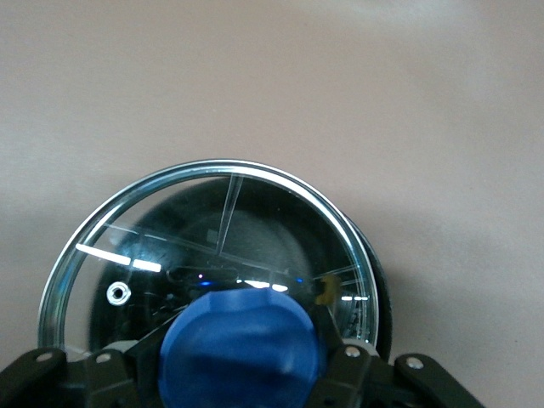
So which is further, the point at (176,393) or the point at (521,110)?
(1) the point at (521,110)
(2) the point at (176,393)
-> (1)
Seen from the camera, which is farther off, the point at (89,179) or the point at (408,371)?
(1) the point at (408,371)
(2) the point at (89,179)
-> (2)
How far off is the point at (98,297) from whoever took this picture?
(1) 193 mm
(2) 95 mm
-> (1)
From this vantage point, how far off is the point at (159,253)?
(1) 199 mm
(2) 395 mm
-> (1)
